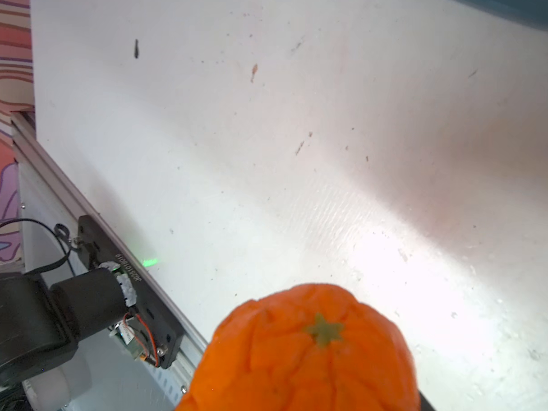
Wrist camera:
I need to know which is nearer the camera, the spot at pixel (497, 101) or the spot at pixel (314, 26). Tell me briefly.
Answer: the spot at pixel (497, 101)
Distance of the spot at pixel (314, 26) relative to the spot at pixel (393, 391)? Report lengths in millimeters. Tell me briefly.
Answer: Somewhere around 176 millimetres.
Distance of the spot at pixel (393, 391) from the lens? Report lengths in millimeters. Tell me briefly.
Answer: 61 millimetres.
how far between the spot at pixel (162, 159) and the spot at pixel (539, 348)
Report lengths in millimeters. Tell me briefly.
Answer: Approximately 297 millimetres.
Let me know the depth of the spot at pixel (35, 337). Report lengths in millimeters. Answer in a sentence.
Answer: I'd estimate 275 millimetres.
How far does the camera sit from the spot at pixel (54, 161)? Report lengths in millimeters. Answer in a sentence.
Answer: The spot at pixel (54, 161) sits about 440 millimetres away.
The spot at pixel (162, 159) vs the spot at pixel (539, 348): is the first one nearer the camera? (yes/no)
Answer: No.
